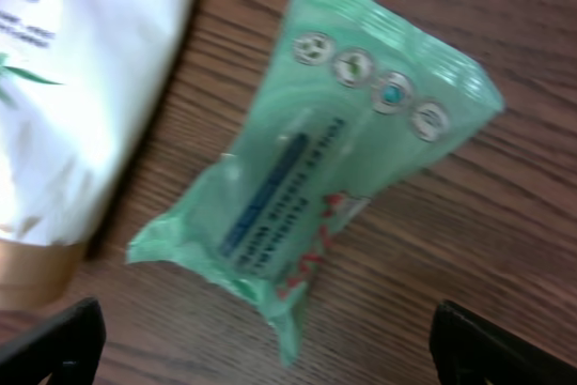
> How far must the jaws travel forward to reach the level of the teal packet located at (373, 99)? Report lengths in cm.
4.1 centimeters
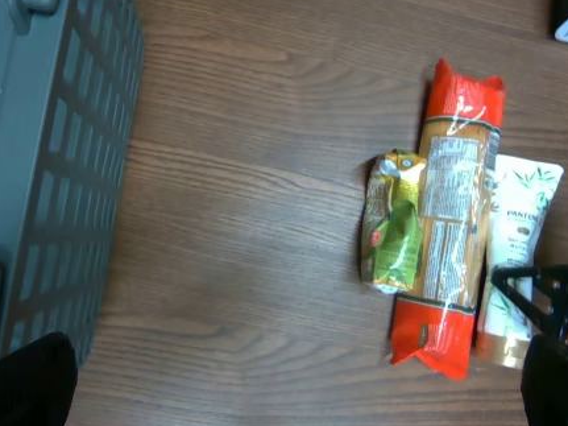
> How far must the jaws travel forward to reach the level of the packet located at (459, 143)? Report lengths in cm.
32.9 centimeters
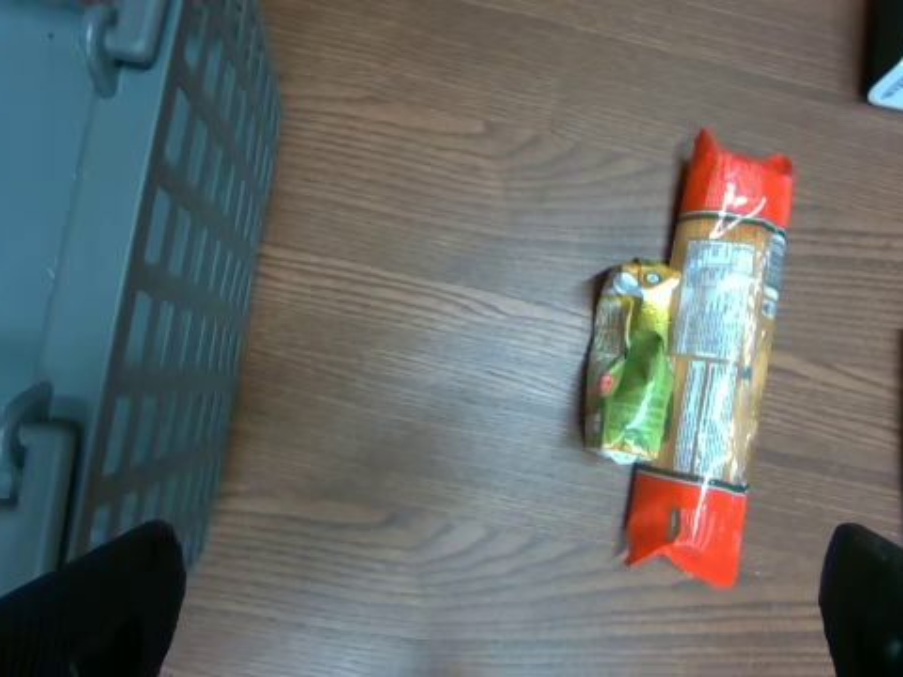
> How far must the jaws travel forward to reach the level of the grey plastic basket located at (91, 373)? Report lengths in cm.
8.3 centimeters
